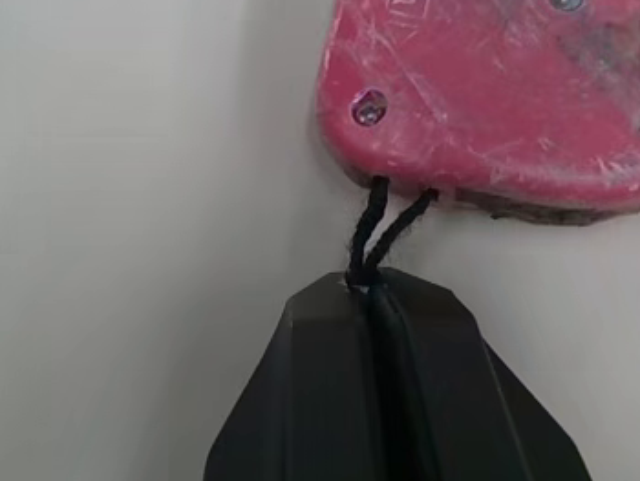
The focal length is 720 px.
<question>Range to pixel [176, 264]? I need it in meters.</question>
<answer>0.108 metres from the camera.</answer>
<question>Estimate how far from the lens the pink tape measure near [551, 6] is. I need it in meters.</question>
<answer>The depth is 0.096 metres.</answer>
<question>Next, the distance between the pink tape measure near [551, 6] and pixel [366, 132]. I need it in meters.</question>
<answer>Estimated: 0.031 metres.</answer>
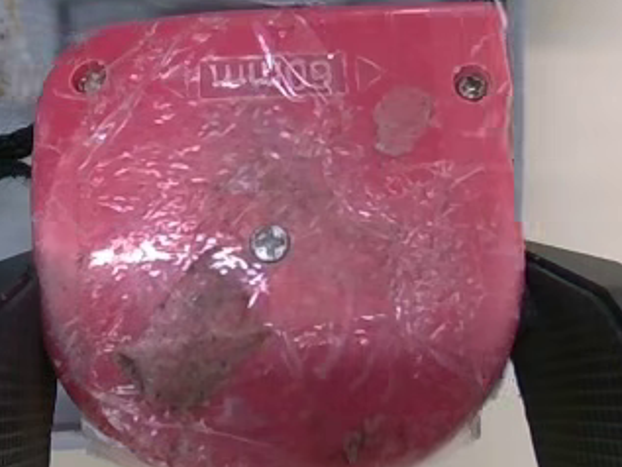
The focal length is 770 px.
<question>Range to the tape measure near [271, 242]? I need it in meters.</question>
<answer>0.088 metres from the camera.</answer>
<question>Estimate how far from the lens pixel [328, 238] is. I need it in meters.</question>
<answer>The depth is 0.089 metres.</answer>
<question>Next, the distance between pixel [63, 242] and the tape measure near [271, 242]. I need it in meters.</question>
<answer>Estimated: 0.024 metres.</answer>
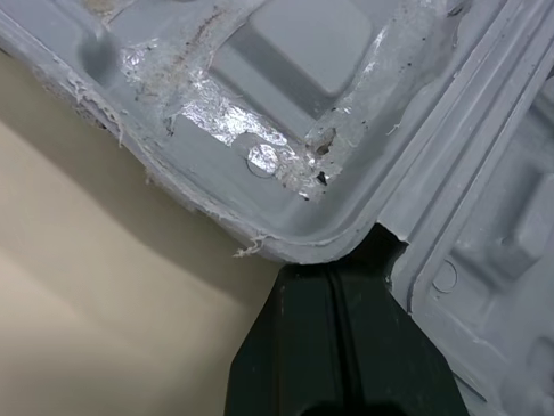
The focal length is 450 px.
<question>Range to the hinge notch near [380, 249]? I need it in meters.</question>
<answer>0.086 metres from the camera.</answer>
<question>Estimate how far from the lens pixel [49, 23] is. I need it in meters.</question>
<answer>The depth is 0.083 metres.</answer>
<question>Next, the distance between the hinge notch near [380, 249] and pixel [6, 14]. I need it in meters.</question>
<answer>Estimated: 0.080 metres.</answer>
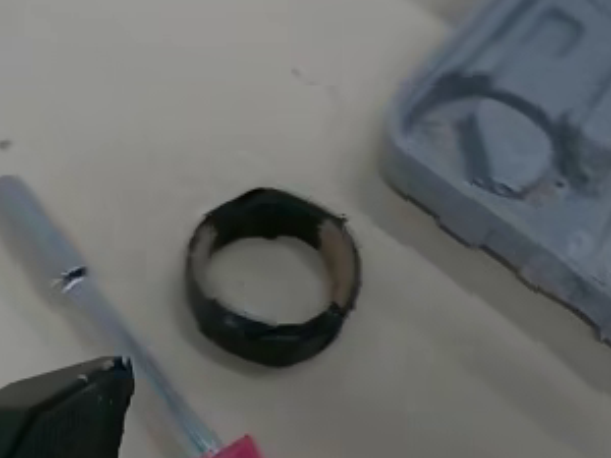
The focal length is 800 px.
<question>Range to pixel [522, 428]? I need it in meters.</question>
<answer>0.180 metres from the camera.</answer>
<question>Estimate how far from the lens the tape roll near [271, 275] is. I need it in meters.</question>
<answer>The depth is 0.196 metres.</answer>
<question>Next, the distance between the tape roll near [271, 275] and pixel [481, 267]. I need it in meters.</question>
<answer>Estimated: 0.054 metres.</answer>
